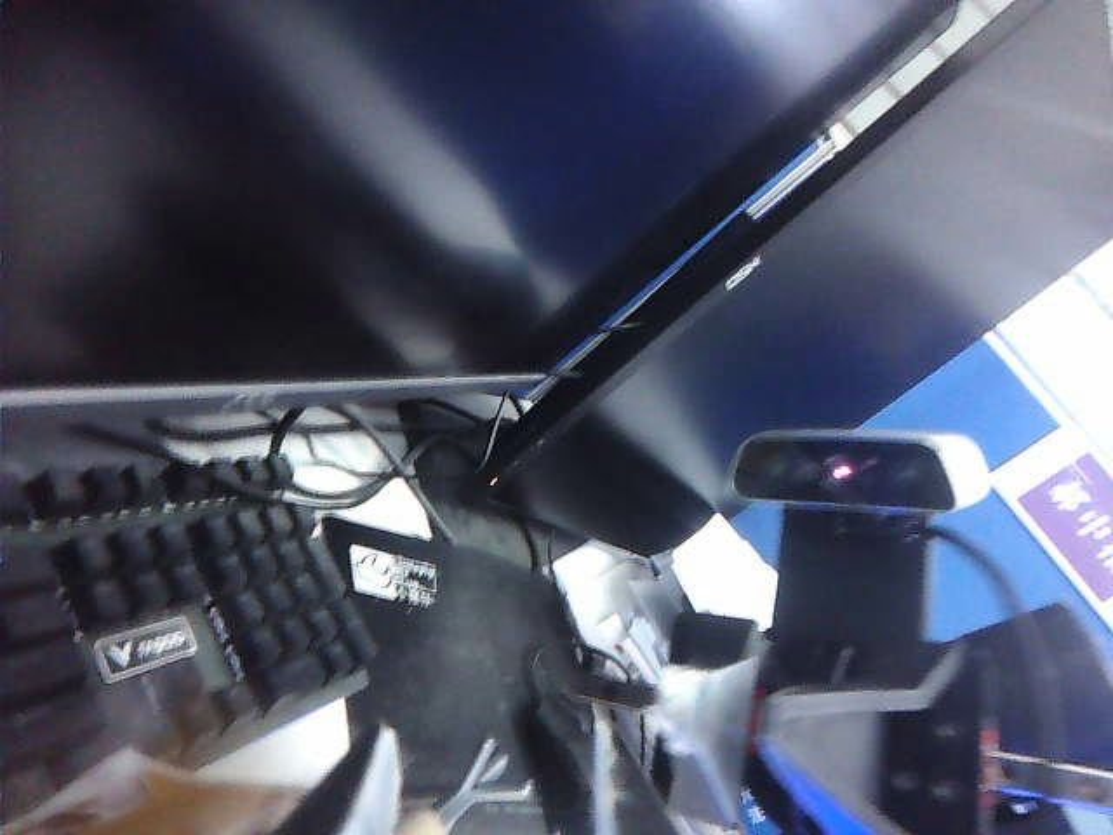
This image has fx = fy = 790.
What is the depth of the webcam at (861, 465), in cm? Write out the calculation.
Physical span: about 2.5 cm
Edges: (860, 511), (863, 431)
Span in pixels = sqrt((863 - 860)^2 + (511 - 431)^2) = 80 px
Distance from the camera = focal length * physical span / span in pixels = 790 * 2.5 / 80 = 24.7 cm
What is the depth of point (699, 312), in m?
0.543
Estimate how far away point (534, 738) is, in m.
0.531
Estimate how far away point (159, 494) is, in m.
0.348
